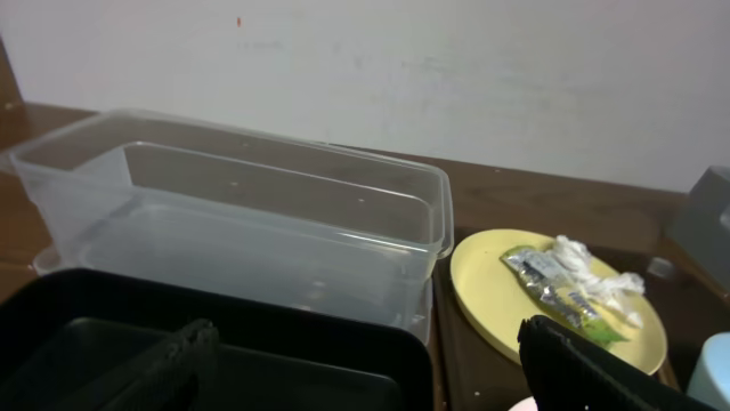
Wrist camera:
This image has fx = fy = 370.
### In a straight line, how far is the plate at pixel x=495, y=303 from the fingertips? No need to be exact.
275 mm.

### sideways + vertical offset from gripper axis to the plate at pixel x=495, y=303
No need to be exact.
Right by 117 mm, then down by 156 mm.

